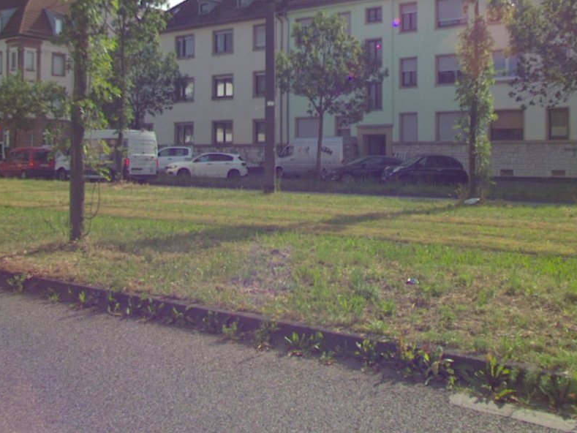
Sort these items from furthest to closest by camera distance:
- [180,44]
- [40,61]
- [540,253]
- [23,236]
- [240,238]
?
1. [40,61]
2. [180,44]
3. [23,236]
4. [240,238]
5. [540,253]

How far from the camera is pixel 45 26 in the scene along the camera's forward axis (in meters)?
68.2

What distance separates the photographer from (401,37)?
4133cm

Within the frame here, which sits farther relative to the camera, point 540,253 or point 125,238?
point 125,238

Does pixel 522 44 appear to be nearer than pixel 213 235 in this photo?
No

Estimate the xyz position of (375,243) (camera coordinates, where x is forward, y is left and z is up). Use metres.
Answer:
(10.08, -1.19, -0.34)

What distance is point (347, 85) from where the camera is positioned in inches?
1307

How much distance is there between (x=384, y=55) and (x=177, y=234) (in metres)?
33.2

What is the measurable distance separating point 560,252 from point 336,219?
5.49m

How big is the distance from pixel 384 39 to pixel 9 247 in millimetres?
35104

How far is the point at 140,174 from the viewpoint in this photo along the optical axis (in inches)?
1320

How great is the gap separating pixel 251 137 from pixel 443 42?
14930 mm

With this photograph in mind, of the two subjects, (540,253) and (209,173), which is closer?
(540,253)

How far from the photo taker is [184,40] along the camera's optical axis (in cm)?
5225

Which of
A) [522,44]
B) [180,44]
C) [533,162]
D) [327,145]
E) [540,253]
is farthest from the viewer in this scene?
[180,44]

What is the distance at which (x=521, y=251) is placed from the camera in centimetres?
921

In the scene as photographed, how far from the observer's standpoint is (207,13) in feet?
171

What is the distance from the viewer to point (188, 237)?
10.8 metres

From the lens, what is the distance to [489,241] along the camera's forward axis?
10232mm

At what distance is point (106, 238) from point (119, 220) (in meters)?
4.26

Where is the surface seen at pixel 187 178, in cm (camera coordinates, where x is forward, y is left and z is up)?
(3743, 517, 189)

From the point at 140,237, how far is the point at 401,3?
34.1 metres

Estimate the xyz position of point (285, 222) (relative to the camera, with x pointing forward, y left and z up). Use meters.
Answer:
(13.40, 0.05, -0.10)
